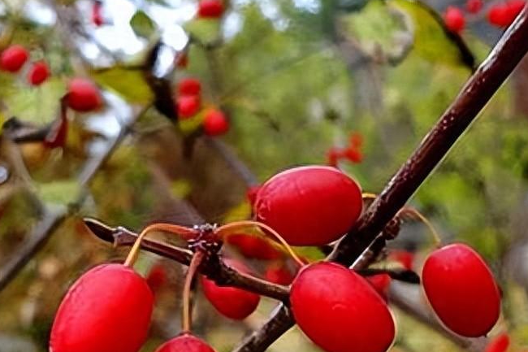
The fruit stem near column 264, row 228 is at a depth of 0.17 metres.
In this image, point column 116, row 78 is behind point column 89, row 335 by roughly 0.13 metres.
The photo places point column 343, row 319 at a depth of 0.16 metres.
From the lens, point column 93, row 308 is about 0.16 metres away.
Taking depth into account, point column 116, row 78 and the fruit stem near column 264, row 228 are 0.13 metres apart.
